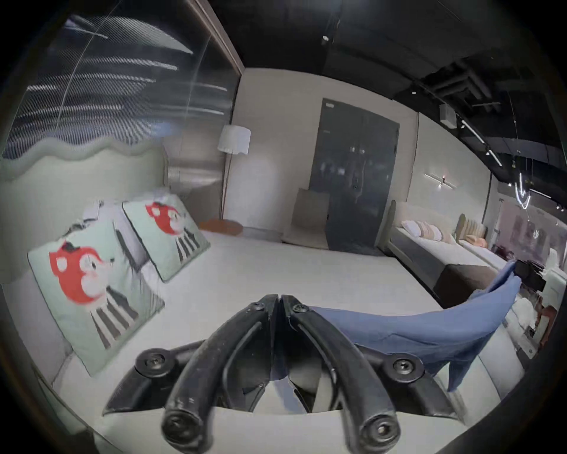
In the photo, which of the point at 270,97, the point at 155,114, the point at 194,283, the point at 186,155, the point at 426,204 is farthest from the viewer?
the point at 426,204

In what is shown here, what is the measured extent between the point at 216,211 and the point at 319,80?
270.5cm

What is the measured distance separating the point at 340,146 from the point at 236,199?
6.105ft

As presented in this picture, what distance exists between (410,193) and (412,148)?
0.857 meters

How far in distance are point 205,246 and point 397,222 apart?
9.508ft

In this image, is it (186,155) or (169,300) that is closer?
(169,300)

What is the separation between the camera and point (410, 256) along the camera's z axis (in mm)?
1970

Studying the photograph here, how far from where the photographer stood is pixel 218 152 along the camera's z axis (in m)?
2.122

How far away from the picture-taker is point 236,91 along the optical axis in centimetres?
208.2

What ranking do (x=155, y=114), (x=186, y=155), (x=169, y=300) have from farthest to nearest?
(x=186, y=155) → (x=155, y=114) → (x=169, y=300)

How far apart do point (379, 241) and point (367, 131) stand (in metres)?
1.991

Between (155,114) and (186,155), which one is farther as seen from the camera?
(186,155)

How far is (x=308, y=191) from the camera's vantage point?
1.842 m

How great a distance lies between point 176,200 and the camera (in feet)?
2.805

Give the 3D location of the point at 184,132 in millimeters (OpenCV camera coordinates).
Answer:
(-953, -906, 1264)

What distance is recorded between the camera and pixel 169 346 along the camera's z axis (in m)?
0.347

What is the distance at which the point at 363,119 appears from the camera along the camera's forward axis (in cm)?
220.2

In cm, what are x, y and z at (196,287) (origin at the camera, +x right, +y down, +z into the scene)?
(-38.0, 26.3, 63.3)

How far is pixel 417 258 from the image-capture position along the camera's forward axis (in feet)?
5.932

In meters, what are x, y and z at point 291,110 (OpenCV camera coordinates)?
(0.117, -1.794, 2.209)

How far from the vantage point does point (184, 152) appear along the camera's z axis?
4.486 ft

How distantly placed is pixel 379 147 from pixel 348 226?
1493 mm

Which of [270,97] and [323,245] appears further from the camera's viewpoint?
[270,97]
